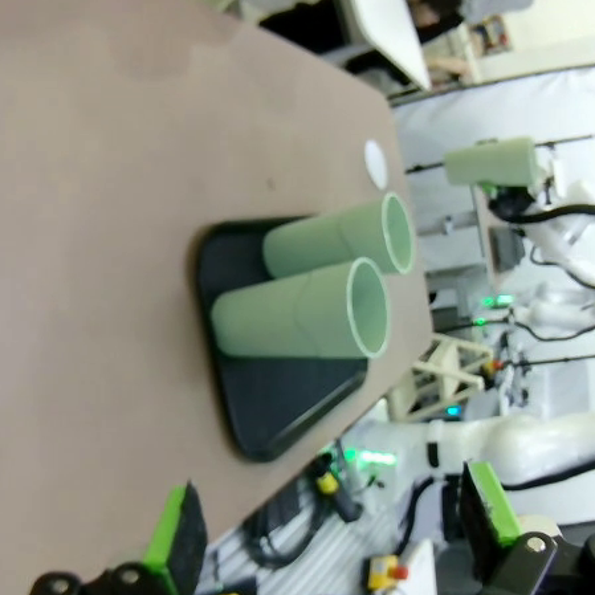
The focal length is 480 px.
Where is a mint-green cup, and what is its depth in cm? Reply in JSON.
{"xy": [322, 313], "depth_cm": 39.4}
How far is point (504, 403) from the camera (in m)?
2.37
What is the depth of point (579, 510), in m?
2.95
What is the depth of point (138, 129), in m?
0.42
